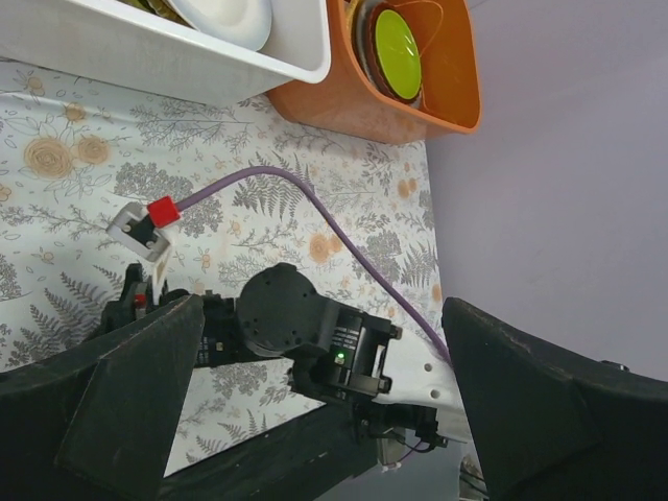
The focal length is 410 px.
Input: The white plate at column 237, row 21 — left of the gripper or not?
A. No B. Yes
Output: B. Yes
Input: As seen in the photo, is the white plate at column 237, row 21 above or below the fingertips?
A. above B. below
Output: A. above
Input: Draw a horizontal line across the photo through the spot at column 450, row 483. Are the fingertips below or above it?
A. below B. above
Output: B. above
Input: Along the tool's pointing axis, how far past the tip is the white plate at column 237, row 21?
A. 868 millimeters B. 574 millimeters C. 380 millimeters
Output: C. 380 millimeters
